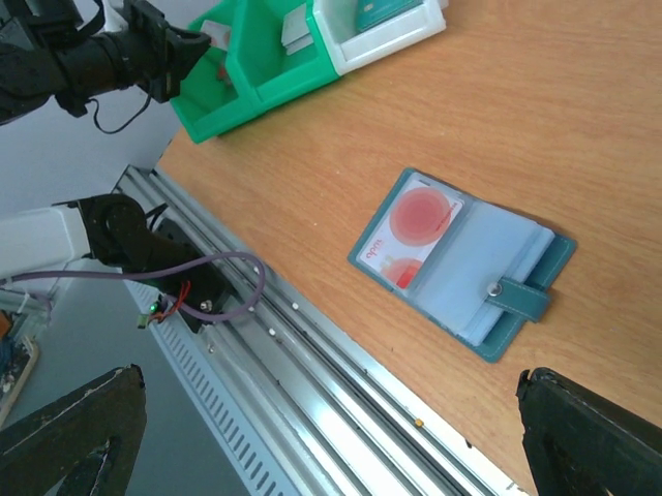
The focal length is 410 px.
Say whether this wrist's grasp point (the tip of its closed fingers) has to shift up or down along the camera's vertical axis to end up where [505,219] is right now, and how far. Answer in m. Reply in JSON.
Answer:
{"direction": "up", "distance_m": 0.052}

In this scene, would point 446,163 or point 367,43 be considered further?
point 367,43

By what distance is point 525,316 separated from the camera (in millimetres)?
266

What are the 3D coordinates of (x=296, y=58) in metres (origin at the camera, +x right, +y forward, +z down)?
(-0.042, 0.539, -0.249)

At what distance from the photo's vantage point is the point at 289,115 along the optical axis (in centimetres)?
51.3

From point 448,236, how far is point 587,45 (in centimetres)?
18.9

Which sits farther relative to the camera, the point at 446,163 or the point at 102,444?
the point at 446,163

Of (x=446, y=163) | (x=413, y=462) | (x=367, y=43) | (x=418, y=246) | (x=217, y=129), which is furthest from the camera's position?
(x=217, y=129)

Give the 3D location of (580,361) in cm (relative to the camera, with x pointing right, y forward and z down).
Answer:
(16.1, 25.6, 7.4)

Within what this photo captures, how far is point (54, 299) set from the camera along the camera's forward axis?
72.1 cm

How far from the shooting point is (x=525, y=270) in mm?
274

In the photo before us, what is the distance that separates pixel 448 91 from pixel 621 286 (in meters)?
0.227

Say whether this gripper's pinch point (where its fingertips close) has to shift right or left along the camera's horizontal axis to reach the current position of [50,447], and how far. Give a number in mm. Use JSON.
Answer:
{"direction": "left", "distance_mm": 45}

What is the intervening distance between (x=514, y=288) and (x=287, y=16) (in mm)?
485

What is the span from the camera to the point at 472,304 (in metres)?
0.288

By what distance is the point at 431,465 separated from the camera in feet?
0.961

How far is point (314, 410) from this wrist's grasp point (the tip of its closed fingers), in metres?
0.282

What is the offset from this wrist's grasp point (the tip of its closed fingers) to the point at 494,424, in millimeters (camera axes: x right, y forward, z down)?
(112, 177, 87)

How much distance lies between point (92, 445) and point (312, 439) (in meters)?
0.300

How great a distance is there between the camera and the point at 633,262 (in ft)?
0.842

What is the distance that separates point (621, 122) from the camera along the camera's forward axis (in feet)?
0.946

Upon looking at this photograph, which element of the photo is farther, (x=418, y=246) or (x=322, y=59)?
(x=322, y=59)

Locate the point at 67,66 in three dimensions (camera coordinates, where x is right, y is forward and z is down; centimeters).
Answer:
(-25.4, 39.2, -17.4)

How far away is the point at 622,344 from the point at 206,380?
37.5 cm

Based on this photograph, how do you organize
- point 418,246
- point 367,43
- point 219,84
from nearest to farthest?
point 418,246 → point 367,43 → point 219,84

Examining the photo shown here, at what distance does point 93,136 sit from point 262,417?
21.92 inches

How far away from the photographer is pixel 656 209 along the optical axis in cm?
25.9
